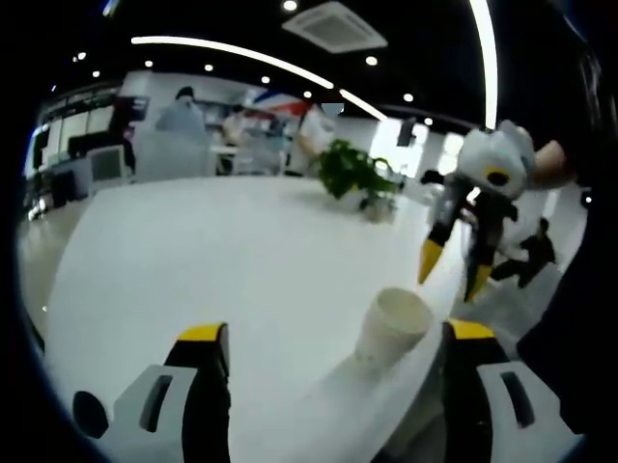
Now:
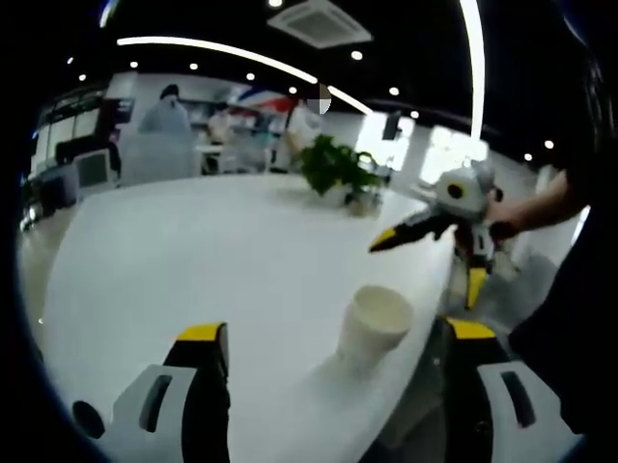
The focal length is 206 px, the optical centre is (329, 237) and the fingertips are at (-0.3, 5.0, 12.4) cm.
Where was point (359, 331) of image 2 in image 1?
[379, 332]
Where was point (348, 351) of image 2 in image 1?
[366, 352]
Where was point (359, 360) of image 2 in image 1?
[377, 361]
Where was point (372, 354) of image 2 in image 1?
[390, 355]
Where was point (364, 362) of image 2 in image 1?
[382, 363]
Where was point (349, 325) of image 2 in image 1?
[369, 326]
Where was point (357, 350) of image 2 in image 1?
[375, 351]
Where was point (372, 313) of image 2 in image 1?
[393, 314]
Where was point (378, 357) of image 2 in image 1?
[395, 358]
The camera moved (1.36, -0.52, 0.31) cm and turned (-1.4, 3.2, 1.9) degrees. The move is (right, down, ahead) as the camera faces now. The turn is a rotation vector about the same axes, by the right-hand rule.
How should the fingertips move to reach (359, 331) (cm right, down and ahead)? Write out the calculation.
Match in image 1: (379, 332)
Lens distortion: too large to triangulate
Depth ≈ 19.1 cm
Right of the camera ≈ 3.0 cm
Down from the camera ≈ 9.5 cm
Offset = (right, down, depth) - fingertips = (3.0, 9.5, 19.1) - (-0.3, 5.0, 12.4) = (3.3, 4.5, 6.7) cm
Between the fingers? no
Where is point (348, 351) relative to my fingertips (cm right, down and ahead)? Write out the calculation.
Match in image 1: (366, 352)
Lens distortion: too large to triangulate
Depth ≈ 21.3 cm
Right of the camera ≈ 2.1 cm
Down from the camera ≈ 13.3 cm
Offset = (right, down, depth) - fingertips = (2.1, 13.3, 21.3) - (-0.3, 5.0, 12.4) = (2.4, 8.3, 8.9) cm
Between the fingers? no
